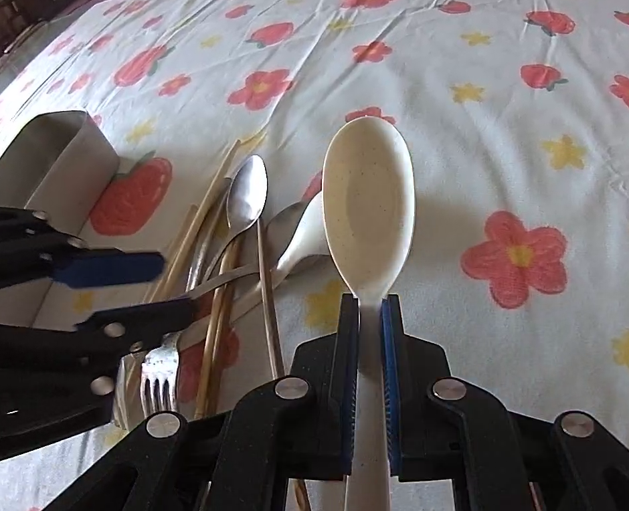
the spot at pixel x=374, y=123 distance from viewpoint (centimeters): 14.0
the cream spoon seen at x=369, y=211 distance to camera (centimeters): 13.9
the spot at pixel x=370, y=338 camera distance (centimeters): 12.1
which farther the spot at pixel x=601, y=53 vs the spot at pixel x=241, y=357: spot at pixel x=601, y=53
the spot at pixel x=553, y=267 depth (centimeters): 18.3
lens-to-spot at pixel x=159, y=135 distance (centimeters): 32.7
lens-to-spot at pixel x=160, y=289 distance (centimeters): 23.8
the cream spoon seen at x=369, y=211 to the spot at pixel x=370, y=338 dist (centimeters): 4.4
